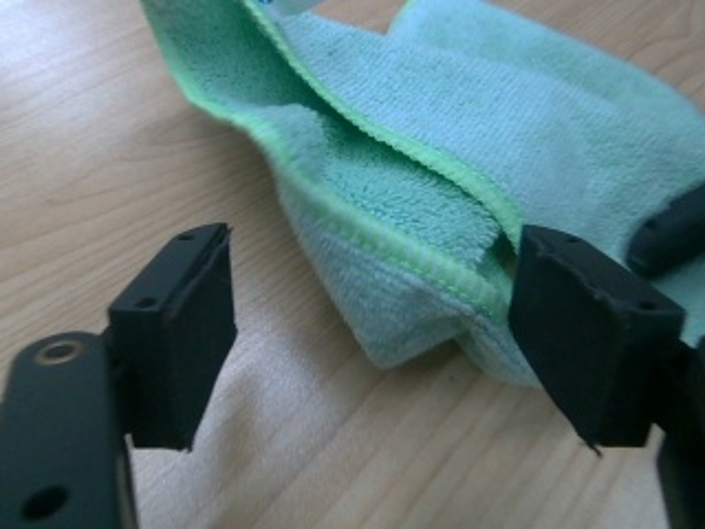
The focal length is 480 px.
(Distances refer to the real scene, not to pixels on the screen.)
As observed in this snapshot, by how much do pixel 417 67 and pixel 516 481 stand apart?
0.132 m

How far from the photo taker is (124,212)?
0.154 m

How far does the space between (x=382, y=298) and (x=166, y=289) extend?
0.148 feet

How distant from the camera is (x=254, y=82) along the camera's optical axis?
0.518 ft

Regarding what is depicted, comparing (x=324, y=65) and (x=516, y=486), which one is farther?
(x=324, y=65)

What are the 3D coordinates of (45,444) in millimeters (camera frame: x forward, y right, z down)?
(56, -37, 21)

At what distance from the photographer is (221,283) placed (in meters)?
0.097

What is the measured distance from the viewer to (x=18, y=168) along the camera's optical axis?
15.7 cm

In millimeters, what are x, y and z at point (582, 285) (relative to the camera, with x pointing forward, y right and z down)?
(81, 39, 4)

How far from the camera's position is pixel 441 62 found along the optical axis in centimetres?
16.4

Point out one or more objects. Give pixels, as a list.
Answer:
- cloth (406, 221)

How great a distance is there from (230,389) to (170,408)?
0.055 m

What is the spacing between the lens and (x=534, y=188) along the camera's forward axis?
0.448 feet

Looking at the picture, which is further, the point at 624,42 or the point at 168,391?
the point at 624,42

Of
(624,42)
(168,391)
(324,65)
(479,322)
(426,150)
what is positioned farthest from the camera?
(624,42)

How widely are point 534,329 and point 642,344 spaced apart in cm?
2.5

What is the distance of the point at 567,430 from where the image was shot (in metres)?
0.135

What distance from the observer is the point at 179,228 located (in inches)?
6.05
